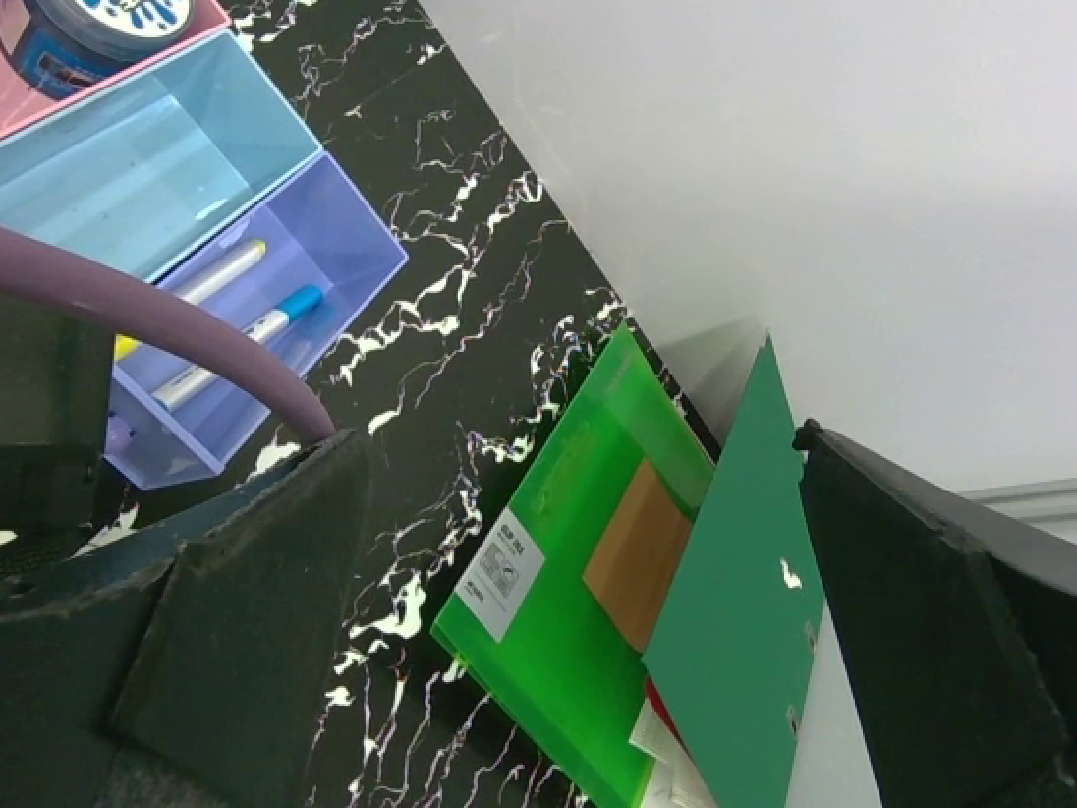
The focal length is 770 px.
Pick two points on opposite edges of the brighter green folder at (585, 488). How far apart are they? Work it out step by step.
Actual size: about 32.4 cm
Endpoints: (533, 738), (619, 331)
Size in the image = sqrt((619 - 533)^2 + (738 - 331)^2) = 416 px
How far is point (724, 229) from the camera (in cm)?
62.8
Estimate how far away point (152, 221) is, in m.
0.401
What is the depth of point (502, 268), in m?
0.605
